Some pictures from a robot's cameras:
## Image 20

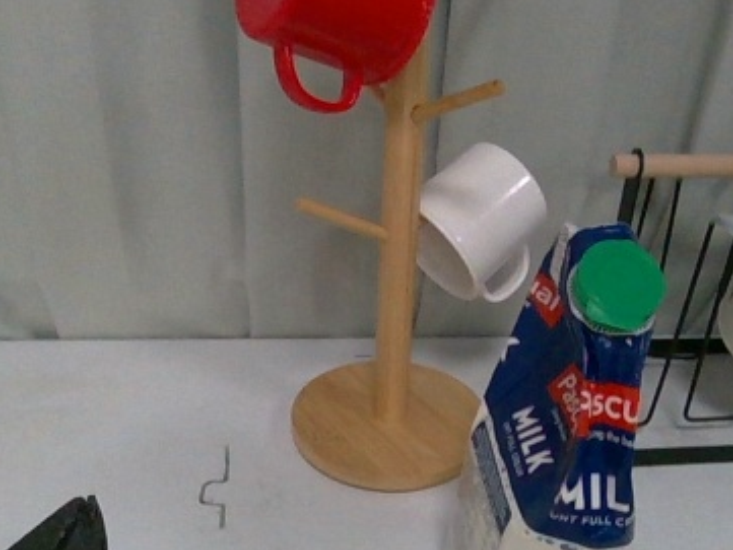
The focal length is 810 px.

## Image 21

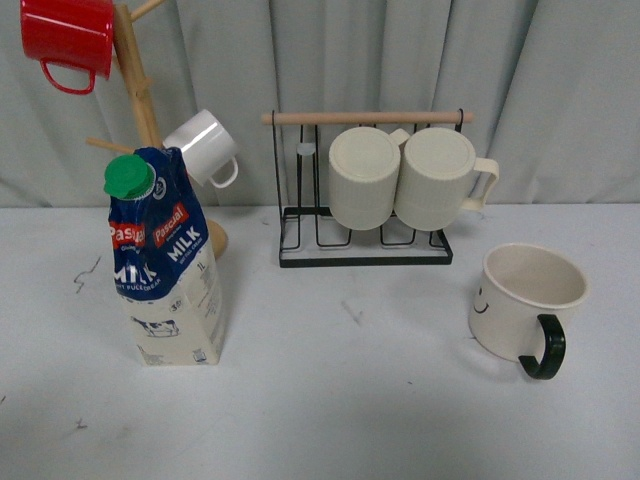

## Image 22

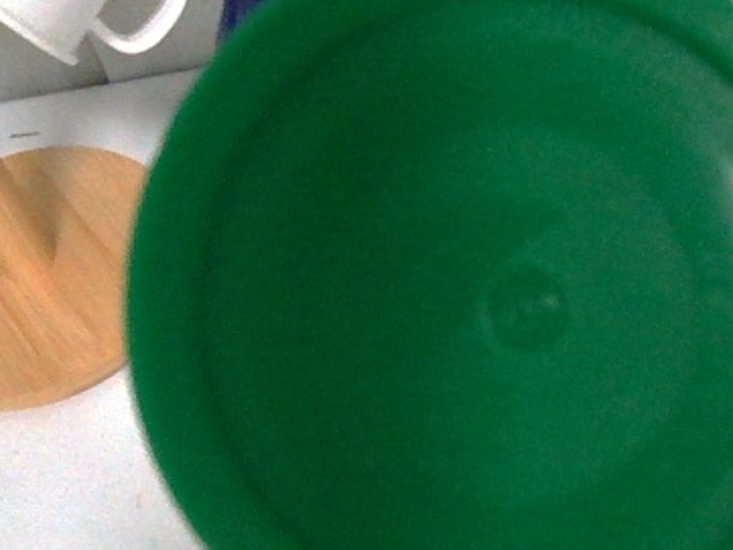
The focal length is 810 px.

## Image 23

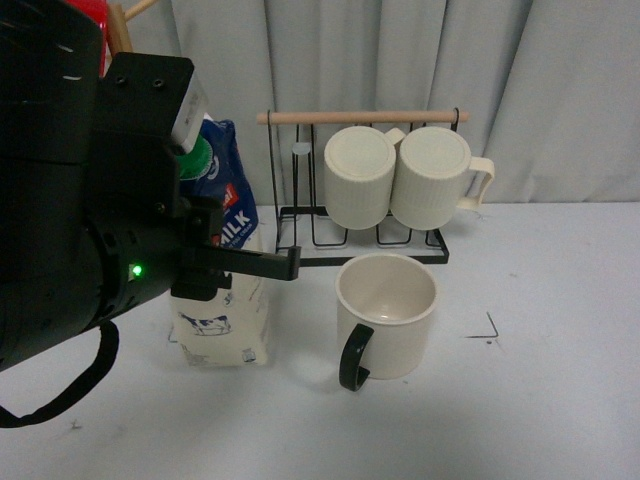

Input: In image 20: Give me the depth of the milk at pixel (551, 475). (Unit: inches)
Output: about 11.7 inches
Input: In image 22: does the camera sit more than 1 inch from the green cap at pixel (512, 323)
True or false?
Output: true
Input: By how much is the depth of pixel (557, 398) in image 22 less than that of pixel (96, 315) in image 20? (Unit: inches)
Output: 20.7 inches
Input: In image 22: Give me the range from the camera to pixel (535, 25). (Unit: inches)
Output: about 2.4 inches
